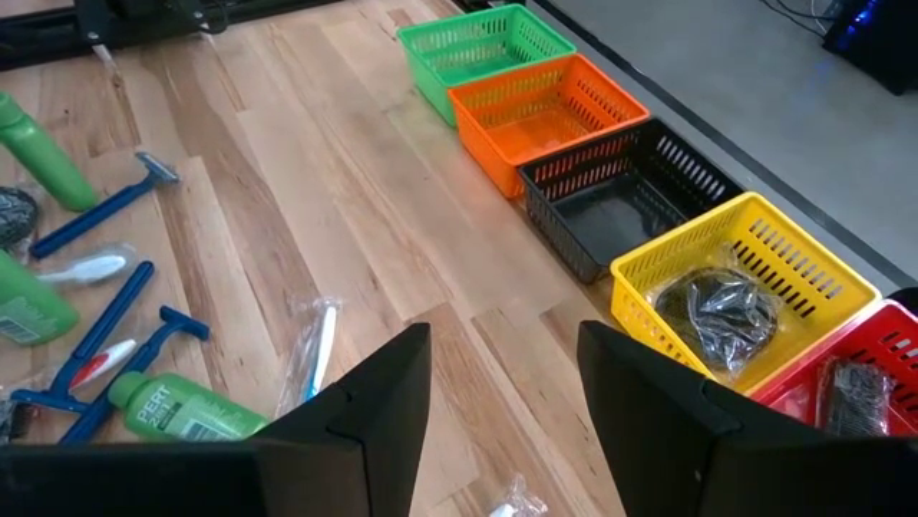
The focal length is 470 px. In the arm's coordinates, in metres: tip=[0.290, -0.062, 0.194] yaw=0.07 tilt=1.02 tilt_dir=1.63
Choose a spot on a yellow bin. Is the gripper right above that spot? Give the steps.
Yellow bin: at (824, 292)
Spot straight below the gripper: (483, 504)
Offset right in the image ≈ 0.252 m
Offset up in the image ≈ 0.133 m
Image right, in the arm's axes = (cos(yaw), sin(yaw)) = (cos(0.07), sin(0.07)) = (0.998, 0.070)
Image up, in the arm's axes = (-sin(yaw), cos(yaw)) = (-0.070, 0.998)
Move = offset right * image right + offset up * image up = 0.252 * (0.998, 0.070) + 0.133 * (-0.070, 0.998) = (0.242, 0.150) m
Target = tip + move = (0.290, -0.062) + (0.242, 0.150) = (0.532, 0.088) m
Length of the move = sqrt(0.242^2 + 0.150^2) = 0.285 m
Lined up (within 0.02 m)? 0.285 >= 0.02, so no
